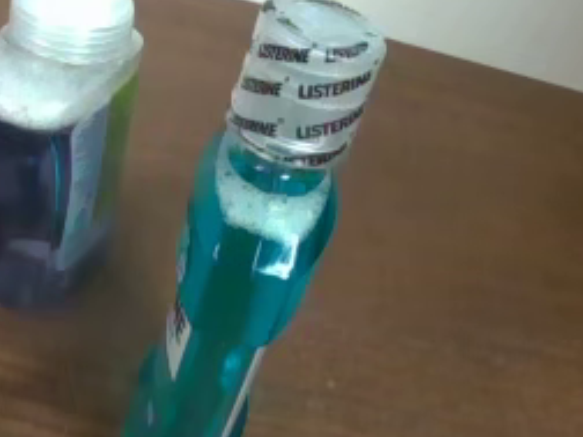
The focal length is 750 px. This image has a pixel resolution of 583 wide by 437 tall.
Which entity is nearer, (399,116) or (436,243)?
(436,243)

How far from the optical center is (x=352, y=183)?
447mm

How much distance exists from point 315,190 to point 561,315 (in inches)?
10.40

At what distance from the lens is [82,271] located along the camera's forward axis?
0.323 metres

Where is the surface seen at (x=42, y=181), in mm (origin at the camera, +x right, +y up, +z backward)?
(-89, 13, -268)

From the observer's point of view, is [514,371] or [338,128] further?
[514,371]

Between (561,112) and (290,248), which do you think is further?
(561,112)

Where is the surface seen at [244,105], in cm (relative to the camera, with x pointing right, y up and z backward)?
(-1.2, 2.8, -18.3)

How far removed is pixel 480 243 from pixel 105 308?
223 millimetres

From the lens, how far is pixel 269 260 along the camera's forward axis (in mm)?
186

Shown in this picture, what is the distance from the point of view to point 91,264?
328mm

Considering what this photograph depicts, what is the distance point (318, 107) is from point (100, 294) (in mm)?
186

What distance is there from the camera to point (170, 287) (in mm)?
341

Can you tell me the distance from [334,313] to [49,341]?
13.1 centimetres

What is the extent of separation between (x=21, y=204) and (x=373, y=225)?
0.681ft

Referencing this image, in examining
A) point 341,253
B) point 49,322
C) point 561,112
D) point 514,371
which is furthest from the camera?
point 561,112

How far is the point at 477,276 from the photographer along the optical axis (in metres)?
0.415

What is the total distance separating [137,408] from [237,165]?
4.36 inches

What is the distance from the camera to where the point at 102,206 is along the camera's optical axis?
31.1 centimetres

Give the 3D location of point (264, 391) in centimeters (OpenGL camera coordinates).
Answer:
(-1.1, -7.0, -31.3)

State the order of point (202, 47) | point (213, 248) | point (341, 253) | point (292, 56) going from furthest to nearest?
point (202, 47), point (341, 253), point (213, 248), point (292, 56)

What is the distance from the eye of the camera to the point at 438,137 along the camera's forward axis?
520 mm

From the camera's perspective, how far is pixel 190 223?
0.199 meters
